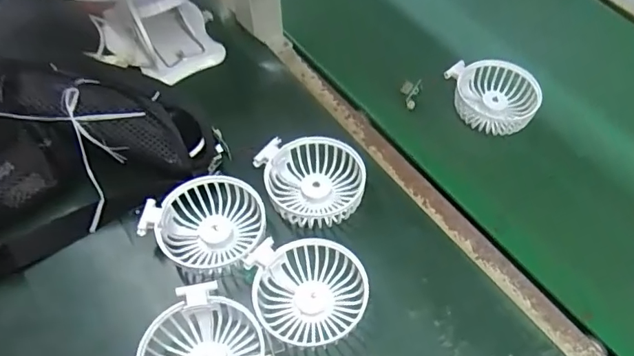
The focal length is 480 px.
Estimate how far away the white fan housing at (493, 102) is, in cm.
51.9
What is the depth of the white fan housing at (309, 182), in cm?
44.2
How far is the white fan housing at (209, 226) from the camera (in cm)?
41.6
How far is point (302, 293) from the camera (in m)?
0.374
